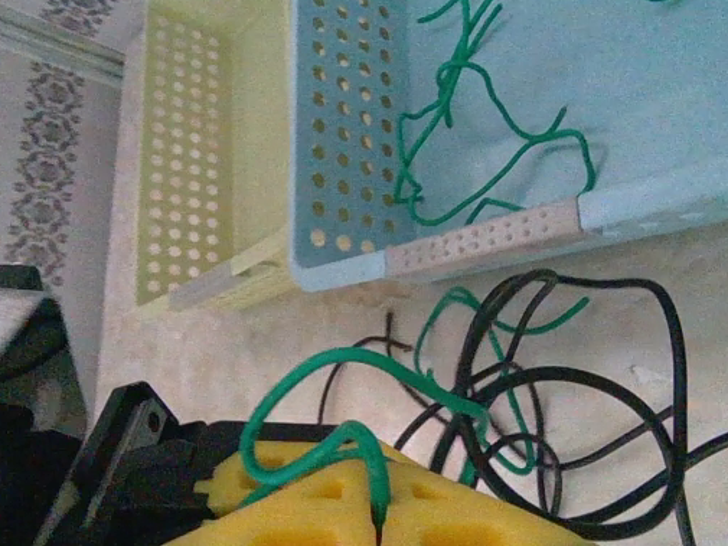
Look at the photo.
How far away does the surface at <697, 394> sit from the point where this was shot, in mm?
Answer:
That's 206mm.
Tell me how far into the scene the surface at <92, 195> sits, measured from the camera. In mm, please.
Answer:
About 808mm.
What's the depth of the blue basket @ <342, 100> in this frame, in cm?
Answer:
Close to 30.2cm.
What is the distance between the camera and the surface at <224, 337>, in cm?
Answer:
It's roughly 47.8cm from the lens.
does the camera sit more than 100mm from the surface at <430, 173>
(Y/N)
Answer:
Y
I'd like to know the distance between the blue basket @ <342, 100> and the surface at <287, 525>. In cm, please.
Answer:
approx 26.3cm
